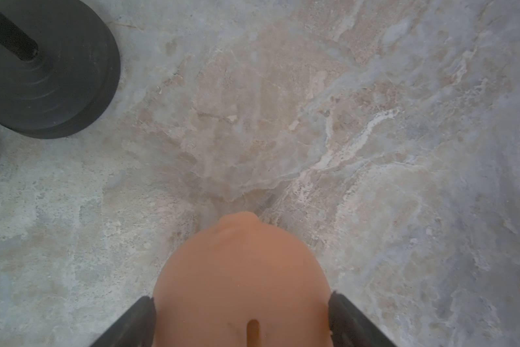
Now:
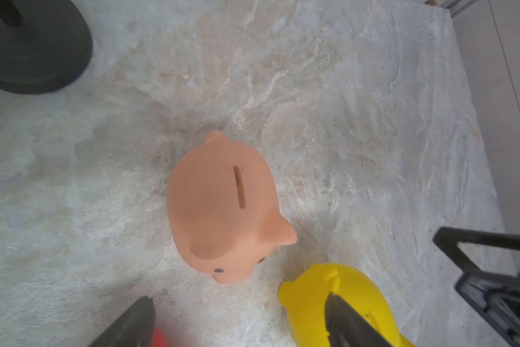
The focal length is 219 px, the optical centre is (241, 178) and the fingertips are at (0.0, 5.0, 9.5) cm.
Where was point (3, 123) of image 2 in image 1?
[11, 173]
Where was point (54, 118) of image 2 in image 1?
[63, 170]
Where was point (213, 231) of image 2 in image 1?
out of view
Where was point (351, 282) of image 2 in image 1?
out of view
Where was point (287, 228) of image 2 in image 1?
out of view
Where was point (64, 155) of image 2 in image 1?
[67, 218]
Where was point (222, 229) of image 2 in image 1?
out of view
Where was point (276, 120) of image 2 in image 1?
[365, 192]
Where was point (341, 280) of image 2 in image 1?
out of view
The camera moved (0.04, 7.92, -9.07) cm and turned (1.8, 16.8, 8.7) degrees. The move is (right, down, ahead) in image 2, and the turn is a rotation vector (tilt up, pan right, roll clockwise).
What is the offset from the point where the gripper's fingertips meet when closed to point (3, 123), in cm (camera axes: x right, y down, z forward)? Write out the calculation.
Same point in image 1: (11, 173)
Lens distortion: small
Without the rotation = (11, 173) rotated by (-1.8, -16.8, -8.7) degrees = (-190, 239)
Shift in x = -190 − 3 = -193 px
Pixels from centre = -190 − 241 = -431 px
Depth = (focal length × move right − pixels from centre × move ahead) / shift = (219 × 0.04 − (-431) × (-9.07)) / (-193) = (8.76 − 3909.17) / (-193) = -3900.41 / (-193) = 20.2 cm
Right of the camera ≈ -22.0 cm
Down from the camera ≈ -4.8 cm
Offset = (right, down, depth) − fingertips = (-22.0, -4.8, 20.2) − (0.0, 5.0, 9.5) = (-22.0, -9.8, 10.7) cm
Between the fingers? no
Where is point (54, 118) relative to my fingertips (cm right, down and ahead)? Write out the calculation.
Same point in image 1: (63, 170)
Lens distortion: small
Without the rotation = (63, 170) rotated by (-1.8, -16.8, -8.7) degrees = (-81, 219)
Shift in x = -81 − 54 = -135 px
Pixels from centre = -81 − 241 = -322 px
Depth = (focal length × move right − pixels from centre × move ahead) / shift = (219 × 0.04 − (-322) × (-9.07)) / (-135) = (8.76 − 2920.54) / (-135) = -2911.78 / (-135) = 21.6 cm
Right of the camera ≈ -18.4 cm
Down from the camera ≈ -5.6 cm
Offset = (right, down, depth) − fingertips = (-18.4, -5.6, 21.6) − (0.0, 5.0, 9.5) = (-18.4, -10.6, 12.1) cm
Between the fingers? no
